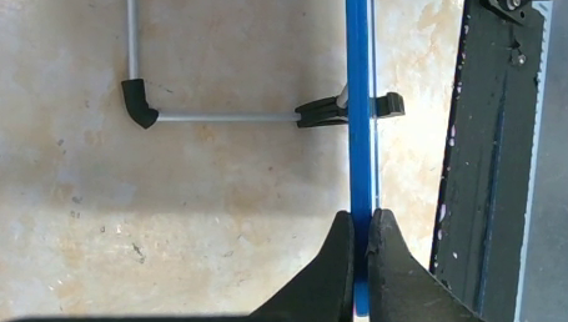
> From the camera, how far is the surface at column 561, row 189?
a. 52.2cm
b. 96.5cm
a
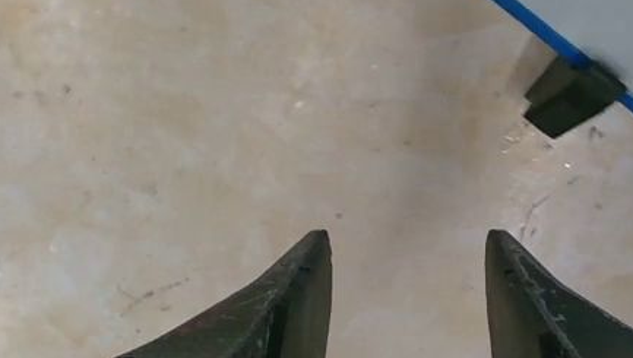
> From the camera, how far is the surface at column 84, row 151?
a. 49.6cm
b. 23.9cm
b
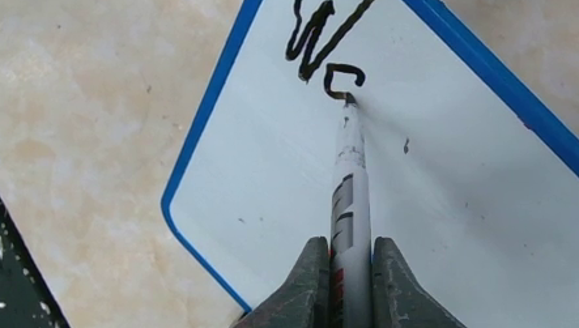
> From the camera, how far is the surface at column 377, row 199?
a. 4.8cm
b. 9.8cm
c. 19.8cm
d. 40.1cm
c
